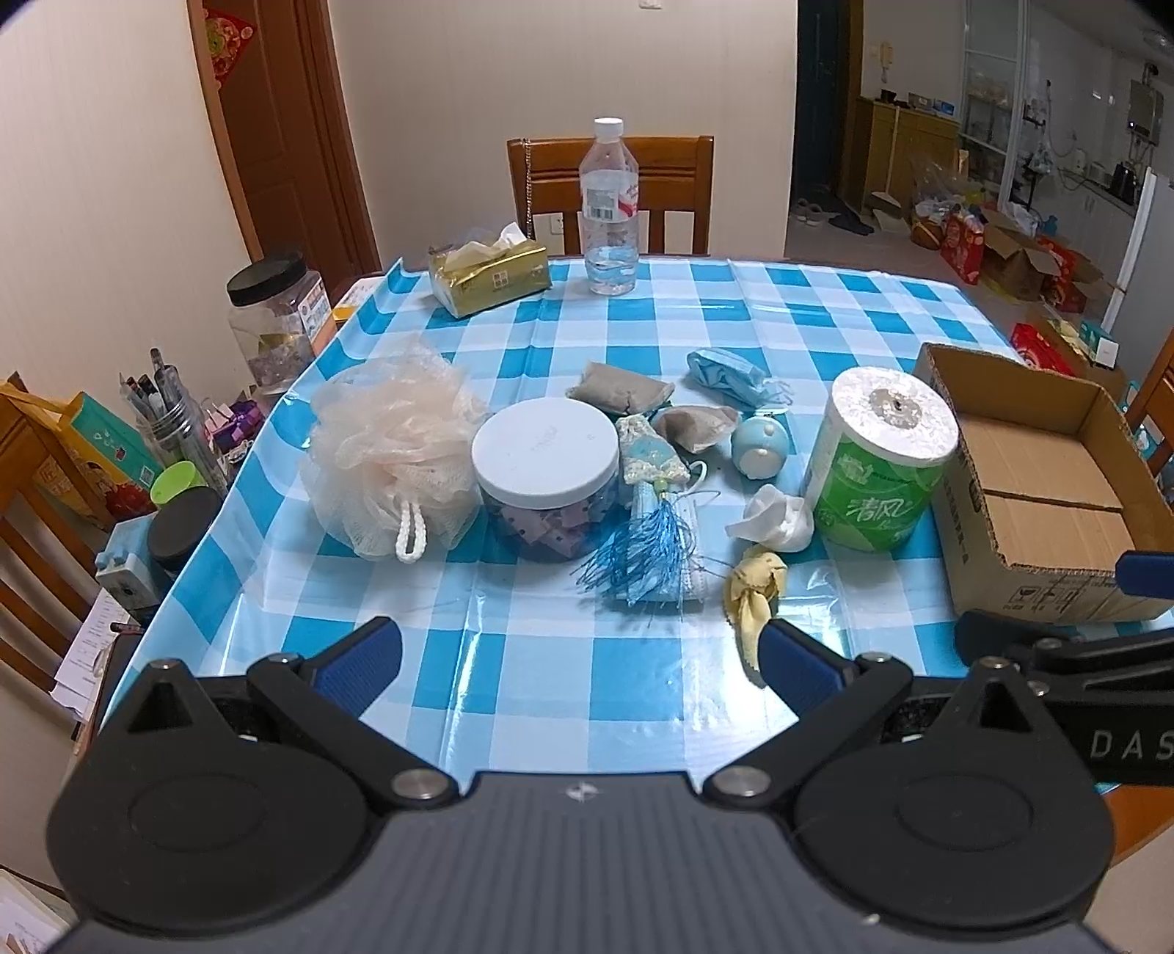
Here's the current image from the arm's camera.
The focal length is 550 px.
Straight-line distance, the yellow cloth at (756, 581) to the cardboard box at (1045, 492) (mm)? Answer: My estimate is 316mm.
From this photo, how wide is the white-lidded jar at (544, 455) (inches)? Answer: Maybe 3.4in.
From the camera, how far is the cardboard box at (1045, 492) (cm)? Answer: It's about 36.1cm away.
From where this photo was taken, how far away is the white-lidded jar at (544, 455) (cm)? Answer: That's 34.8cm.
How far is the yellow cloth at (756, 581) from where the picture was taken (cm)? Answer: 32.4cm or so.
